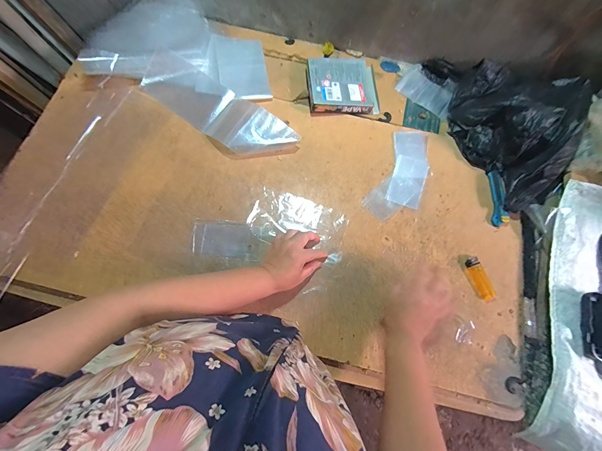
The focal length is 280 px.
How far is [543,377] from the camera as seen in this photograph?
1.584 feet

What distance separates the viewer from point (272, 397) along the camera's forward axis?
21.8 centimetres

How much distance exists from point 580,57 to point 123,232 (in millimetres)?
972

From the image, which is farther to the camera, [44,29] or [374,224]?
[44,29]

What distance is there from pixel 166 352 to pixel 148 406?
0.146 ft

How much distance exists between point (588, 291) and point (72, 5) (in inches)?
54.26

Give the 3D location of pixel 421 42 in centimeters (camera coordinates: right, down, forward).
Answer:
(26.9, -40.9, 62.5)

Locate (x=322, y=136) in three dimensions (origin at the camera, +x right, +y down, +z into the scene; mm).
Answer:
(47, -197, 621)

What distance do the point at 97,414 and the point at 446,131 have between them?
2.398 feet

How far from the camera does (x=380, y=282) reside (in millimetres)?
519

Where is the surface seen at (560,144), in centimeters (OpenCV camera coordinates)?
(51.7, -16.2, 56.0)

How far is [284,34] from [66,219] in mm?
648

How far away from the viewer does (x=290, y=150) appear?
596 millimetres

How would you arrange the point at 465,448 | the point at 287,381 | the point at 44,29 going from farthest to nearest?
the point at 465,448 > the point at 44,29 > the point at 287,381

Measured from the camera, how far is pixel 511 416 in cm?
47.1

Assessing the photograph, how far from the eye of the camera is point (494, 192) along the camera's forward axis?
58.0cm

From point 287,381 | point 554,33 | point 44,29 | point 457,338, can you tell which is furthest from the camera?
point 44,29

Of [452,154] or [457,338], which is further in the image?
[452,154]

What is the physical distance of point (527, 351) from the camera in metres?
0.51

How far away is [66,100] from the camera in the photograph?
61.7cm

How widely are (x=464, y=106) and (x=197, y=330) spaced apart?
68.6cm

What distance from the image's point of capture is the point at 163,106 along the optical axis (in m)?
0.63
